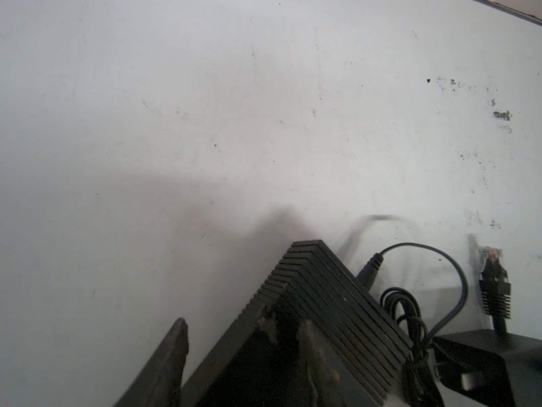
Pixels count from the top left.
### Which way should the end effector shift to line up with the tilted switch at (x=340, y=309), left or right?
right

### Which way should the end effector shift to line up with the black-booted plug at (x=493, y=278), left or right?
right

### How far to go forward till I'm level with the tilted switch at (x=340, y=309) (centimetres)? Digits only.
0.9

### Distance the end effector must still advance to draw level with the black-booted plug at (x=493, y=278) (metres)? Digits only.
0.054

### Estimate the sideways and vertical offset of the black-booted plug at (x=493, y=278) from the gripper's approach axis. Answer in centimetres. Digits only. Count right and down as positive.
17.5, 2.9

